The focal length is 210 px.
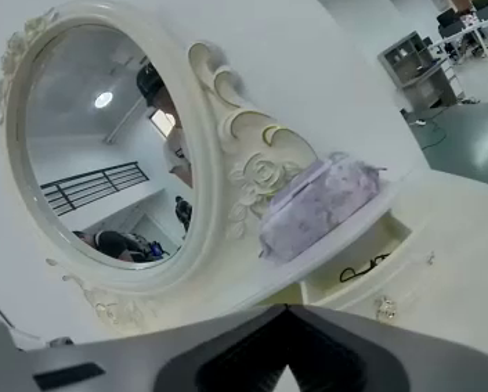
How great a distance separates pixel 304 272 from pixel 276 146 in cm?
19.2

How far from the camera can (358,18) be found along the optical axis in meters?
2.273

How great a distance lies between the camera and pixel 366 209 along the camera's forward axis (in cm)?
21.0

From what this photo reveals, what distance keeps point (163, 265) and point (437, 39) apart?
16.613ft

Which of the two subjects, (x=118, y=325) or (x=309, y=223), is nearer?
(x=309, y=223)

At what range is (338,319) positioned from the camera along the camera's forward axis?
0.080 meters

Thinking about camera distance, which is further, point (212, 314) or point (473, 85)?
point (473, 85)

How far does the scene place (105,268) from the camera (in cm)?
44.1

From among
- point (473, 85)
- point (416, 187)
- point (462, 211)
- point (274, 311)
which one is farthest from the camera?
point (473, 85)

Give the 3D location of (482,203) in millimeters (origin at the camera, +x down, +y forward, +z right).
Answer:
(6, 154, 288)

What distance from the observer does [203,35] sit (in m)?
0.307

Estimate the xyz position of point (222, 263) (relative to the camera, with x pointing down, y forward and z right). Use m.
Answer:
(0.126, 0.386, -0.041)

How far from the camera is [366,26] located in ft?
7.494

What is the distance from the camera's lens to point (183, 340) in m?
0.074

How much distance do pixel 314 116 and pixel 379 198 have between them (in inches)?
7.31

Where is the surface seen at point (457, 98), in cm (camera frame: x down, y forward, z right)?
(-155.8, 196.9, 314.6)

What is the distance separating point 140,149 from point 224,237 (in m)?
5.771

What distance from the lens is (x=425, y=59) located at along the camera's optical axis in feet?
7.162

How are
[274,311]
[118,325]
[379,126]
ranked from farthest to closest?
[118,325] → [379,126] → [274,311]

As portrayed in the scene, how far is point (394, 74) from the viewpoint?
2.347 m

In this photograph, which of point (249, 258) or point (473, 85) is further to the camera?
point (473, 85)

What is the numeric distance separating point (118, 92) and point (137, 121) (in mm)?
864

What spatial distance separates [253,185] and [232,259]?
0.147 m
